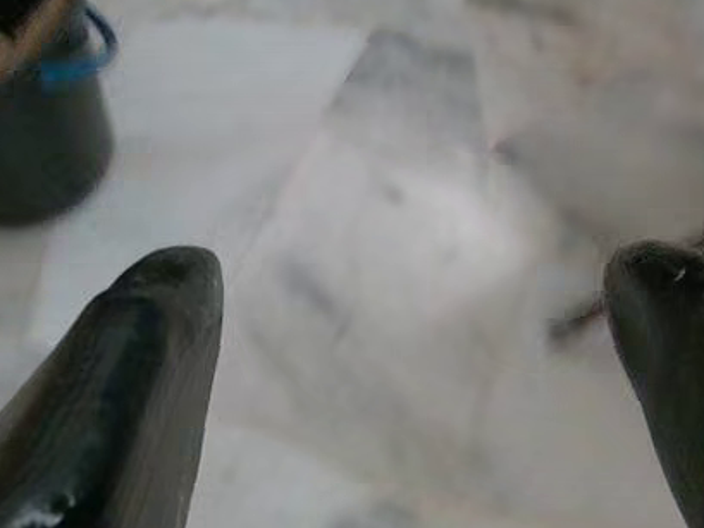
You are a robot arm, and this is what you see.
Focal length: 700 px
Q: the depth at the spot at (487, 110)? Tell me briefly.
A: Somewhere near 95.4 cm.
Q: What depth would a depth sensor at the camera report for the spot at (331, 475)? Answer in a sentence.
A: It's 75.5 cm away.
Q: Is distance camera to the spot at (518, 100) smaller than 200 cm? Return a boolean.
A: True
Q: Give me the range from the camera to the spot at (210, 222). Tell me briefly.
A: Close to 86.2 cm.
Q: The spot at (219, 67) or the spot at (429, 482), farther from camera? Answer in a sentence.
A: That would be the spot at (219, 67).
